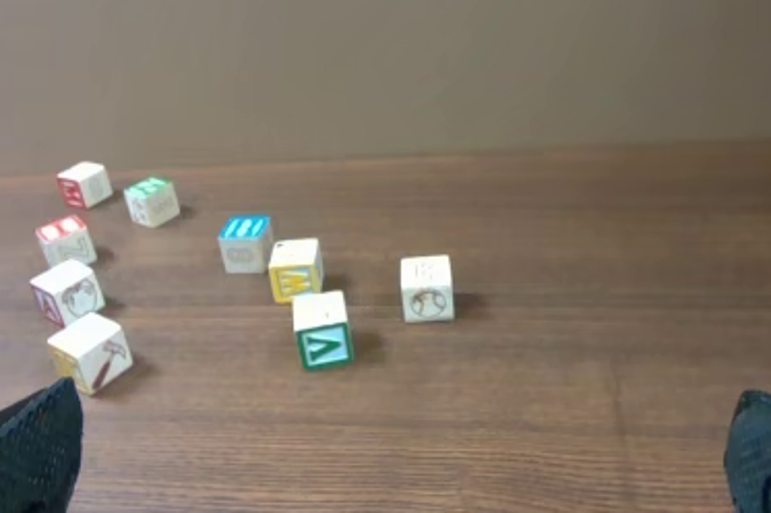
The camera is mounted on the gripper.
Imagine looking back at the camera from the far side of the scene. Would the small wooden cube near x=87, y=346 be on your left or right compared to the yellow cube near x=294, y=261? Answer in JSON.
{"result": "right"}

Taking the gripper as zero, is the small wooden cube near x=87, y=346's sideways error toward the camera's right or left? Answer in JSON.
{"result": "left"}

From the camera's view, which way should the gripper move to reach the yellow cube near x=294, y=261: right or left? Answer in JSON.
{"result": "left"}

